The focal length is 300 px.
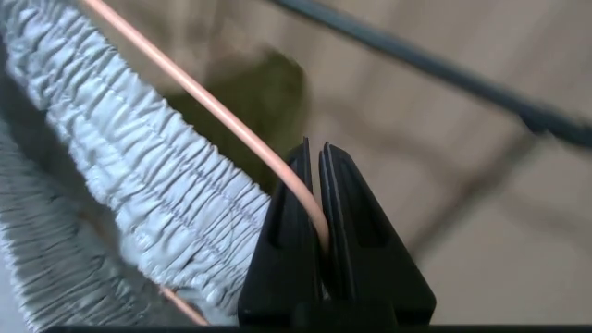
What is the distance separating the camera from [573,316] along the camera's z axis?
2.543 ft

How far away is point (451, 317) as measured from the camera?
101.3 centimetres

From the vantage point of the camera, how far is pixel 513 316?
868mm

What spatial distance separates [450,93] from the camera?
57.0 centimetres
